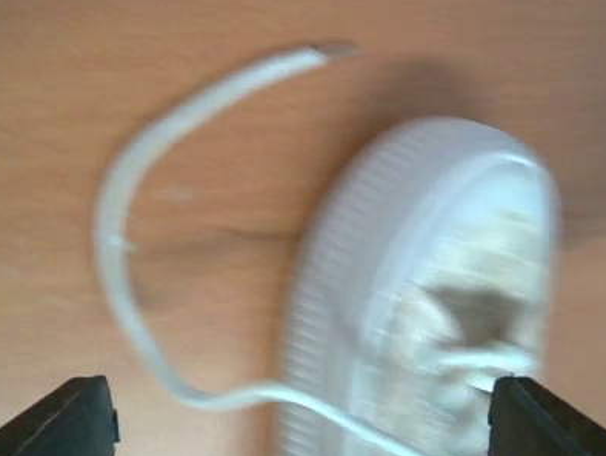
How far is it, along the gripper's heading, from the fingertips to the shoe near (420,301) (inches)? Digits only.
3.8
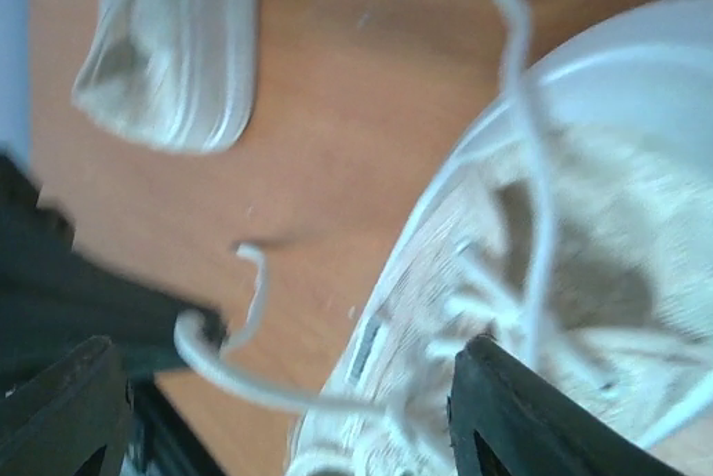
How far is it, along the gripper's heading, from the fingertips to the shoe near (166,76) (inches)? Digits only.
8.2
